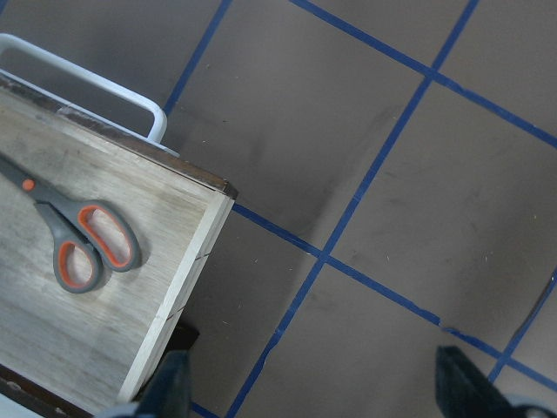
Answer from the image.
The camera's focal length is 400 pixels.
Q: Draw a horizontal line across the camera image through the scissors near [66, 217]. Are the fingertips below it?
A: Yes
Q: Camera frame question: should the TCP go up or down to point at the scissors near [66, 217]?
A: Up
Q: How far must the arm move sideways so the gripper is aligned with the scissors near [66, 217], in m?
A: Left: 0.204 m
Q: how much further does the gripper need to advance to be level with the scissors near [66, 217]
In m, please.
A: Around 0.201 m
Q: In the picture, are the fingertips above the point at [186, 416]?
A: Yes
